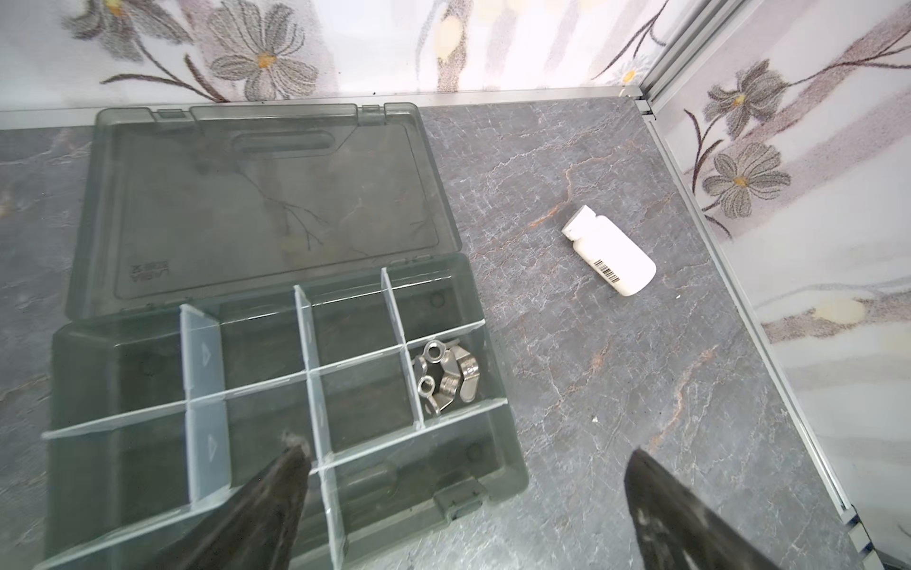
If a finger tracing straight across the picture must touch the white bottle at pixel (610,251) before the smoky lid at pixel (265,197), does it start from the right or left?
1: left 2: right
2
Is the smoky lid at pixel (265,197)'s pixel column index in the image lower than the white bottle at pixel (610,251)'s?
1: yes 2: no
1
